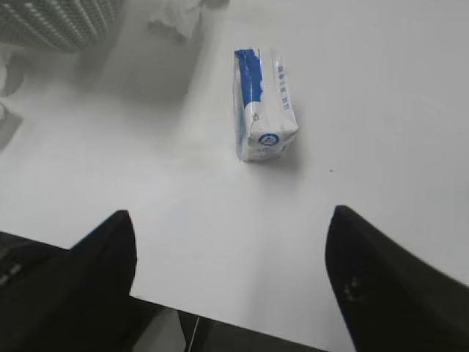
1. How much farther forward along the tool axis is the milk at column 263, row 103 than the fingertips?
About 5.2 in.
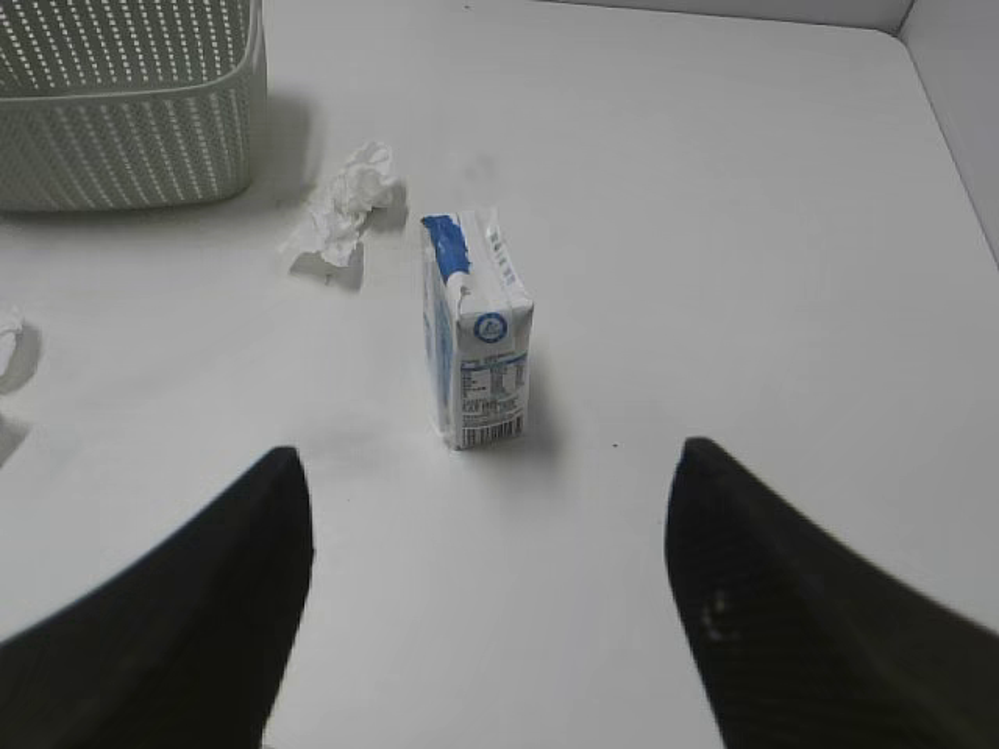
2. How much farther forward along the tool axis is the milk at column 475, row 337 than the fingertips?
About 7.5 in.
